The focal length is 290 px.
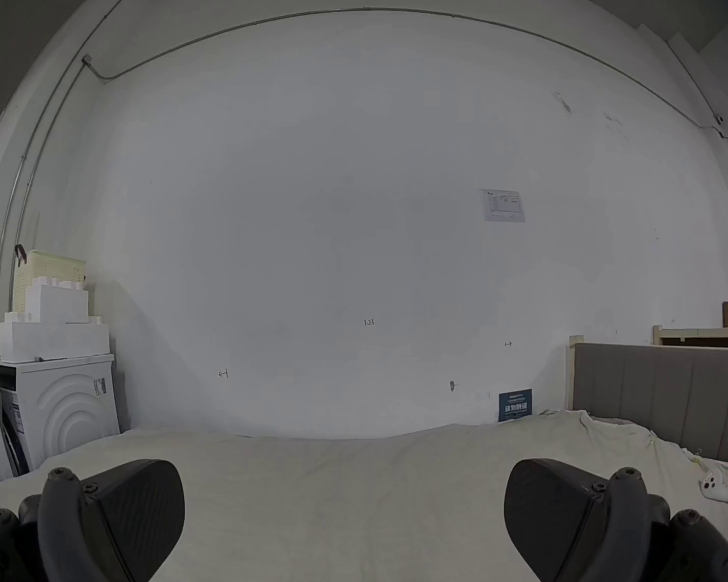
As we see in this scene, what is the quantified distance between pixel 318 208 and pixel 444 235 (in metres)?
0.554

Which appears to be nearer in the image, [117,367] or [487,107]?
[117,367]

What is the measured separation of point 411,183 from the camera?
1249 mm

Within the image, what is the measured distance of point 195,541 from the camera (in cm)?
35.0

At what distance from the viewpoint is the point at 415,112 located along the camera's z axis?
1309mm

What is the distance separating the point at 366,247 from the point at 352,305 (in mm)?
248

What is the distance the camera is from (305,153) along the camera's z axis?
126.5cm

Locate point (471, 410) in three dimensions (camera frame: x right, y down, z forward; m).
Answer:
(0.465, 0.499, 1.111)

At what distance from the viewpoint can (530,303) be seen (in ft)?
3.877

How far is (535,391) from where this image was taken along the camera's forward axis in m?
1.124

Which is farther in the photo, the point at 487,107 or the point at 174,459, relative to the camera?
the point at 487,107

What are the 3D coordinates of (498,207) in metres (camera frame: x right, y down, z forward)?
(0.630, -0.402, 1.244)

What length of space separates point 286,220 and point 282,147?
1.319 feet

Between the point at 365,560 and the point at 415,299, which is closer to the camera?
the point at 365,560

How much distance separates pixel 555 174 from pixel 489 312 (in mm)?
894

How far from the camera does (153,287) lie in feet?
3.842

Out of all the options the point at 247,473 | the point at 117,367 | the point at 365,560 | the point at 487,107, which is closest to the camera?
the point at 365,560

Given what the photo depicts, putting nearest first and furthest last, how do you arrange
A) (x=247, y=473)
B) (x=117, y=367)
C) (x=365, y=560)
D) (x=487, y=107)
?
(x=365, y=560)
(x=247, y=473)
(x=117, y=367)
(x=487, y=107)

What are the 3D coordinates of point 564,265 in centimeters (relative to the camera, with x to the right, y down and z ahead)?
(98.5, -14.7, 121.1)

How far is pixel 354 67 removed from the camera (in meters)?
1.357

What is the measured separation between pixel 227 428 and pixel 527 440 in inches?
47.62

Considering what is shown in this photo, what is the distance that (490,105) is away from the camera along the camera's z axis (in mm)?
1333

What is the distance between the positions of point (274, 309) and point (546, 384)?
1.273m
